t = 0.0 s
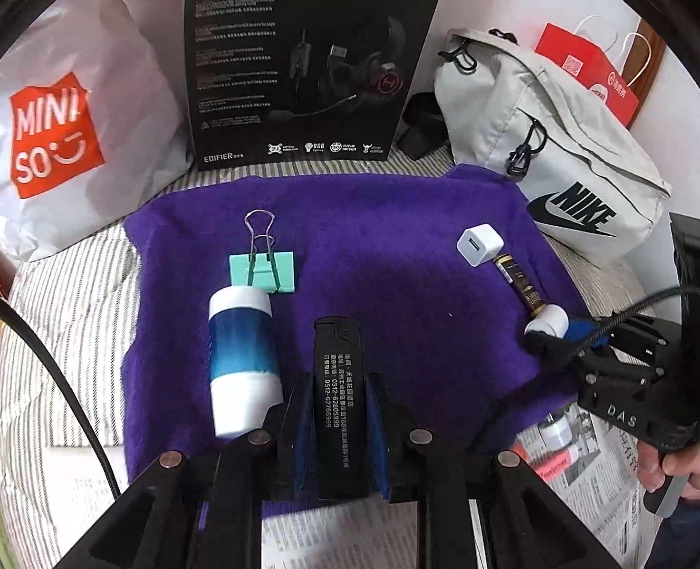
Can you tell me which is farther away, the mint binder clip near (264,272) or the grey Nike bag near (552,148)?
The grey Nike bag.
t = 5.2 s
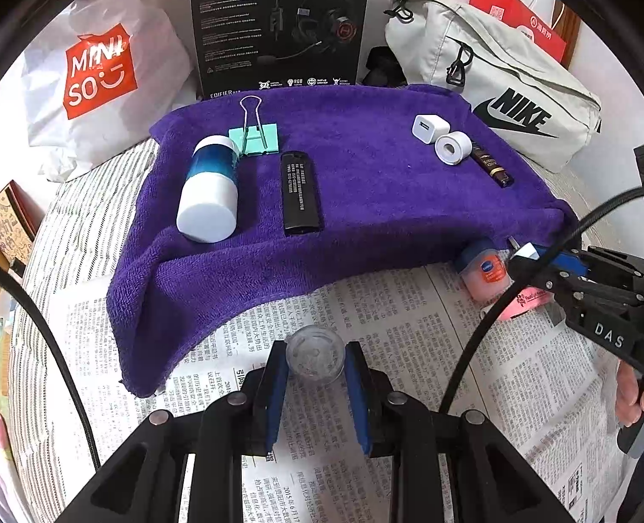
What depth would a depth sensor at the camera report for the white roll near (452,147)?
Roughly 0.210 metres.
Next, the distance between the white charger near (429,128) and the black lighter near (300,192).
Roughly 0.165 metres.
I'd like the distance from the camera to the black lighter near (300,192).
Roughly 0.163 metres.
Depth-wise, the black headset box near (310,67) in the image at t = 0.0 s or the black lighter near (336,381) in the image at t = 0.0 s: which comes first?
The black lighter.
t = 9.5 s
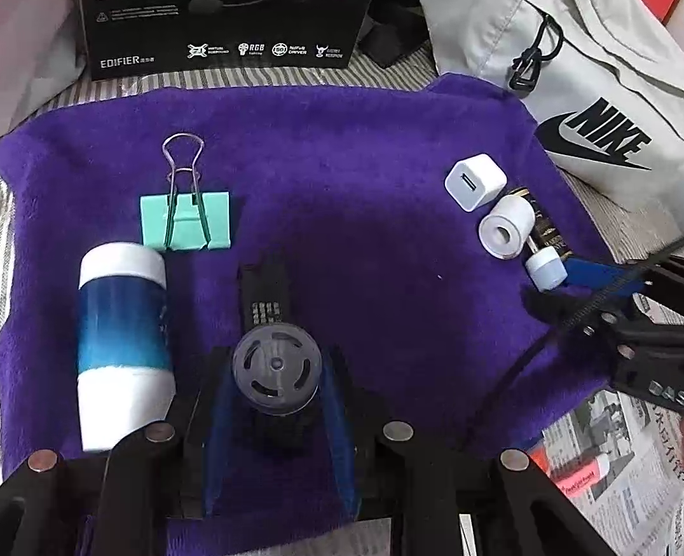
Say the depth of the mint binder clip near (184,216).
Roughly 0.164 metres.
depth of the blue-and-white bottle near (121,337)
Roughly 0.113 metres.
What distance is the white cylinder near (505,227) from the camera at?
Roughly 0.216 metres.
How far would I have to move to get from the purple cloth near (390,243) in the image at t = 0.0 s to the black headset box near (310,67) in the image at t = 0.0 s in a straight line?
Roughly 0.172 metres.
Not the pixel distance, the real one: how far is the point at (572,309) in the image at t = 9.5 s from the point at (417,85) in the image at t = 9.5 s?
Roughly 0.242 metres.
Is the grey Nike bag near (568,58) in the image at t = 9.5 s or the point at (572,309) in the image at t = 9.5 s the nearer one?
The point at (572,309) in the image at t = 9.5 s.
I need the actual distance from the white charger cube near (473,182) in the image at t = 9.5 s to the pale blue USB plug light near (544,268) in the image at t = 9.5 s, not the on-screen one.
Roughly 0.069 metres.
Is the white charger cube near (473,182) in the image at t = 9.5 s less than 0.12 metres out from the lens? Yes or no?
No.
